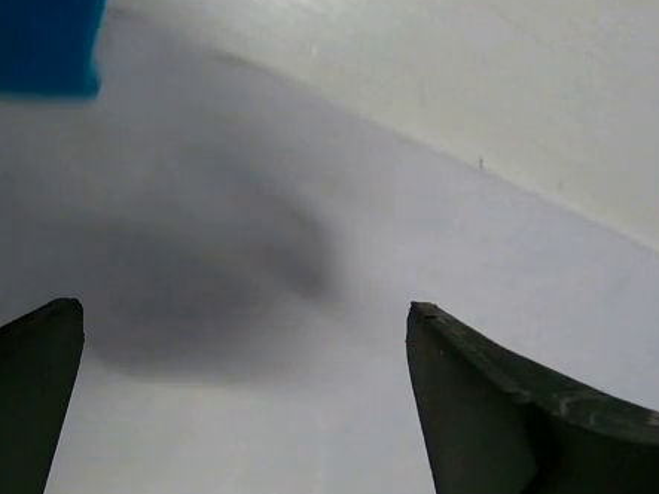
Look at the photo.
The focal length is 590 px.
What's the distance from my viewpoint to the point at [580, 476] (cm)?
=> 7.0 cm
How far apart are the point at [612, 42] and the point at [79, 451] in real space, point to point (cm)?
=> 22.3 cm
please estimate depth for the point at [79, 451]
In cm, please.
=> 19.9 cm
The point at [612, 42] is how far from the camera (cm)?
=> 19.1 cm
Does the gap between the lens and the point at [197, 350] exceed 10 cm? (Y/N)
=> Y
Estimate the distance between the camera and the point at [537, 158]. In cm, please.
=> 20.4 cm
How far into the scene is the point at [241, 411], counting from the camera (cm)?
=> 21.6 cm
